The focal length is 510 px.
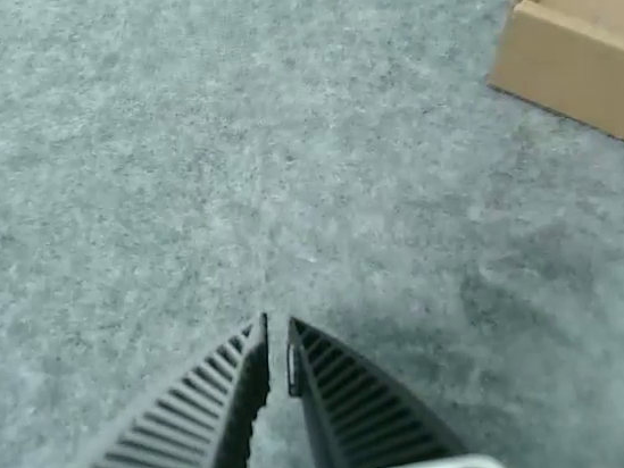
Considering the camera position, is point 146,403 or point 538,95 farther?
point 538,95

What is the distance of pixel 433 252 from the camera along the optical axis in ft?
0.572

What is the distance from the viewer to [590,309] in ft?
0.534

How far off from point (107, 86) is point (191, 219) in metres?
0.073

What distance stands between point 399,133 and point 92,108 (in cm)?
12.2

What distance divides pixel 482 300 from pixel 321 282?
0.175ft

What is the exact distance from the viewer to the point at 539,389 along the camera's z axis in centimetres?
15.5

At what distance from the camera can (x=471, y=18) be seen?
0.214 meters

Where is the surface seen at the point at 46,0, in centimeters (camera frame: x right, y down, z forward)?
(-12.0, -10.5, 23.6)

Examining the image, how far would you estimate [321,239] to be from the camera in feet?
0.589

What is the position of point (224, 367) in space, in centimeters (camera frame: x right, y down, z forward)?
(-1.7, 2.7, 10.2)

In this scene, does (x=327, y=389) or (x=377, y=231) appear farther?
(x=377, y=231)

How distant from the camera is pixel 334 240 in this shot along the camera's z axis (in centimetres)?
17.9

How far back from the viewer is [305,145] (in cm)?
19.5

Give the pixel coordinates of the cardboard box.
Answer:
(596,67)

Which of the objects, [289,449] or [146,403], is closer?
[146,403]

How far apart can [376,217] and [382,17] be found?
92mm

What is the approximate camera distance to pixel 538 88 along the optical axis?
0.634 feet
